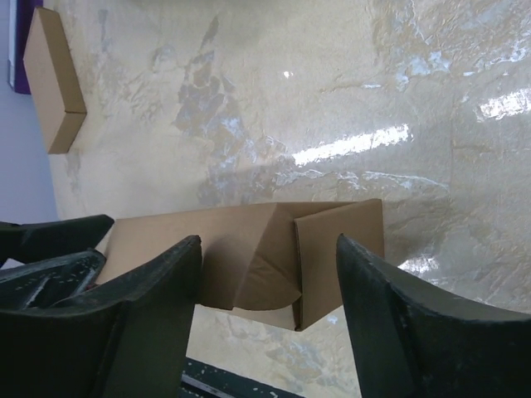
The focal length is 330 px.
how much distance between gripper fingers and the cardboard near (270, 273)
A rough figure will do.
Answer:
around 0.02 m
